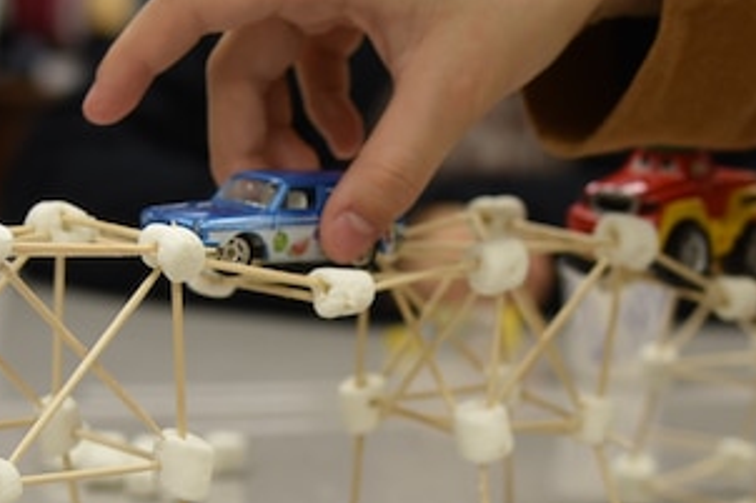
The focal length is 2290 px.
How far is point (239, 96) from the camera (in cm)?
66.5
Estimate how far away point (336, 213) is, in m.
0.60
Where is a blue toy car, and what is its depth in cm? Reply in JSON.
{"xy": [259, 218], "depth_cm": 59.2}
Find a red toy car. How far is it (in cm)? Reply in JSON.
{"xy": [689, 208], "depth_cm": 66.6}
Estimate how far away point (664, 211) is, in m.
0.66
